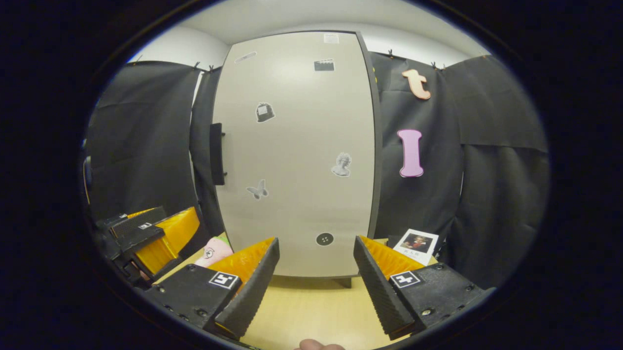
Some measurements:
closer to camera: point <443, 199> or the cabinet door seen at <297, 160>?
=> That's the cabinet door seen at <297, 160>.
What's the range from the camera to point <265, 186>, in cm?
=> The camera is 32.9 cm from point <265, 186>.
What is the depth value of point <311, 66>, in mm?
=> 286 mm from the camera.
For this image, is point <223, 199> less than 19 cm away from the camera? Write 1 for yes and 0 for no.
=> 0
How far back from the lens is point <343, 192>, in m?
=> I'd say 0.329 m.
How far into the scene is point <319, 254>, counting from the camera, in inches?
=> About 14.0 in from the camera.
